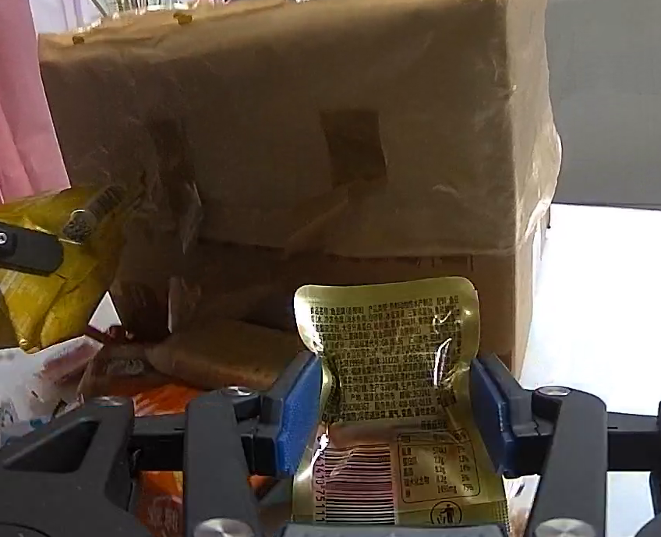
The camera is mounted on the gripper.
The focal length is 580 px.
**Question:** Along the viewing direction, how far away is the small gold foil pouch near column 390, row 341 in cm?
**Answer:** In this image, the depth of the small gold foil pouch near column 390, row 341 is roughly 13.8 centimeters.

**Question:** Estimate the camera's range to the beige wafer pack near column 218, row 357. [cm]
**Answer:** From where the picture was taken, the beige wafer pack near column 218, row 357 is about 31.3 centimeters away.

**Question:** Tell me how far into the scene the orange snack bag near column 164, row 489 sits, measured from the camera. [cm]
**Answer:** In this image, the depth of the orange snack bag near column 164, row 489 is roughly 19.2 centimeters.

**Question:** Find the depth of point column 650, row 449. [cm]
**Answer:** The range from the camera to point column 650, row 449 is 8.2 centimeters.

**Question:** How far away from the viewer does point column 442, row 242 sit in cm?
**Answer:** Along the camera's viewing axis, point column 442, row 242 is 26.3 centimeters out.

